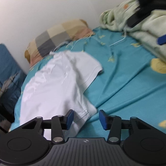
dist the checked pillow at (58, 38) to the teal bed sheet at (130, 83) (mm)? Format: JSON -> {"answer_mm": 866}
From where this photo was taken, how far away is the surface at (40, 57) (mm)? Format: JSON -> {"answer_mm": 839}
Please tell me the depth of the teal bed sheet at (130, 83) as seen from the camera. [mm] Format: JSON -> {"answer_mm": 214}
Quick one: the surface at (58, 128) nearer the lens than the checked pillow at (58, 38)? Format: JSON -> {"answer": true}
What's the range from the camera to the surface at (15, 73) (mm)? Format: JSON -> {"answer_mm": 1003}
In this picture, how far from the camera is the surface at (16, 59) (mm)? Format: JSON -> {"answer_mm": 1042}
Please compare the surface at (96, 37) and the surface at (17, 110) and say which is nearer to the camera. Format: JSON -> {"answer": "surface at (17, 110)"}
